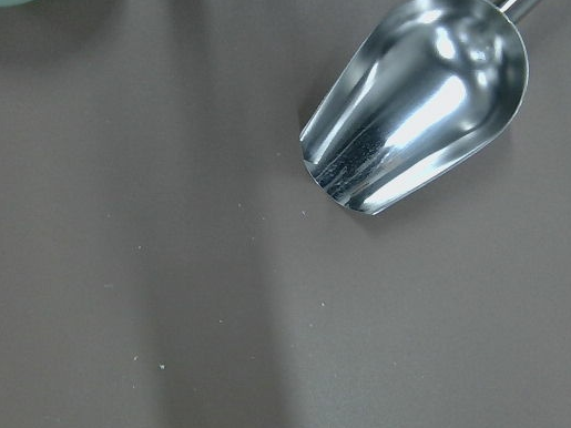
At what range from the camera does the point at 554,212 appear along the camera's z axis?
331 mm

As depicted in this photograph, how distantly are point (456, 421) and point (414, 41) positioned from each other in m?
0.248

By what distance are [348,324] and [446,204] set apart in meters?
0.103

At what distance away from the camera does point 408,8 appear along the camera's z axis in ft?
0.970

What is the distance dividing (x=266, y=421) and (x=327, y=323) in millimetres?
79

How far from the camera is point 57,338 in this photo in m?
0.364

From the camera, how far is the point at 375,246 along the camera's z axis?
1.123ft

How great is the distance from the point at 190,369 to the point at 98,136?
0.564 feet

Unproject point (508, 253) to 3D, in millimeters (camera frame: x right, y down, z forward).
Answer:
(147, 26, 335)

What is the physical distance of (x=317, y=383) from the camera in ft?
1.148

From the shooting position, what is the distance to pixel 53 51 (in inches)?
14.03

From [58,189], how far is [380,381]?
0.257 meters

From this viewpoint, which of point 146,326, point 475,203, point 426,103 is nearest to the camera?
point 426,103

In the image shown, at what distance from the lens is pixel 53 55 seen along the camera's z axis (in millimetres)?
357

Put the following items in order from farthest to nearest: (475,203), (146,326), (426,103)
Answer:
1. (146,326)
2. (475,203)
3. (426,103)

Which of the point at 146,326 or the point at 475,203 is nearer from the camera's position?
the point at 475,203

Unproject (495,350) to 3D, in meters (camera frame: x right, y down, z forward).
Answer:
(0.138, 0.090, 0.338)

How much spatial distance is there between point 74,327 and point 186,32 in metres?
0.218

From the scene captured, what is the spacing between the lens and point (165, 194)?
35.4 cm

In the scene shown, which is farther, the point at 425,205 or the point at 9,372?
the point at 9,372

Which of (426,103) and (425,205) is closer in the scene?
(426,103)

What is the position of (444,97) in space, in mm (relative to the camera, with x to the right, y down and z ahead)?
(98, -72, 311)

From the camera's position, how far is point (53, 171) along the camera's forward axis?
0.360 meters
